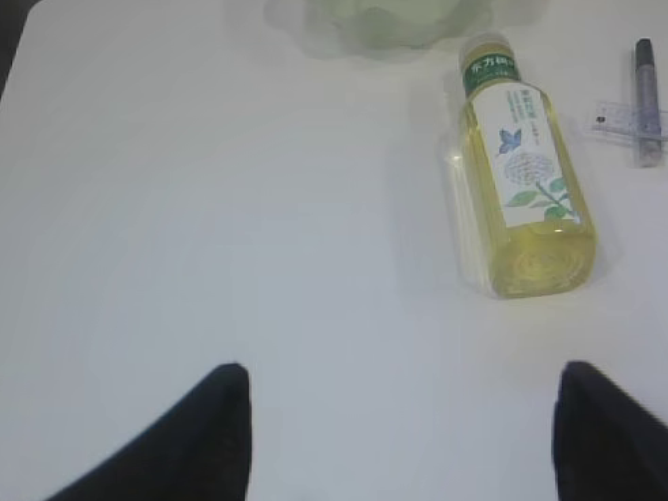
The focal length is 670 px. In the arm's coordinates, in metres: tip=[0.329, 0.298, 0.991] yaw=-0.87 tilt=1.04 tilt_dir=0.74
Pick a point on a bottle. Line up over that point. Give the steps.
Bottle: pixel (520, 174)
Going straight down, the gripper lands: below the image
Offset right in the image ≈ 0.062 m
Offset up in the image ≈ 0.220 m
Image right, in the arm's axes = (cos(yaw), sin(yaw)) = (cos(-0.87), sin(-0.87)) = (0.645, -0.764)
Image up, in the arm's axes = (-sin(yaw), cos(yaw)) = (0.764, 0.645)
Move = offset right × image right + offset up × image up = 0.062 × (0.645, -0.764) + 0.220 × (0.764, 0.645) = (0.208, 0.095) m
New position = tip + move = (0.329, 0.298) + (0.208, 0.095) = (0.537, 0.393) m
Length of the move = √(0.208² + 0.095²) = 0.229 m
Lined up before the move (within 0.02 m)? 0.229 ≥ 0.02, so no
